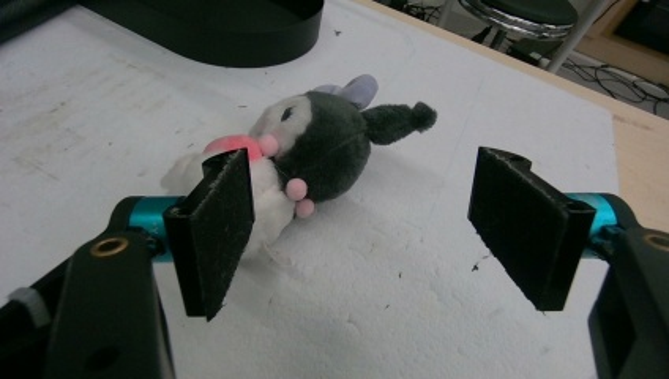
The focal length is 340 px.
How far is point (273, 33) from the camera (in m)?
0.26
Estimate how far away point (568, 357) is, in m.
0.17
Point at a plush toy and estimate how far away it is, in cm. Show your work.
Location: (314, 133)
Edges: (268, 109), (336, 196)
Apparent size = √((336 - 268)² + (196 - 109)²) = 110 px
Real size ≈ 5.4 cm
Depth = focal length × real size / apparent size = 340 × 5.4 / 110 = 16.7 cm
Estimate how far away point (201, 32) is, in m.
0.25
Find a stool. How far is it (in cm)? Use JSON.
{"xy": [540, 19], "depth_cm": 85.3}
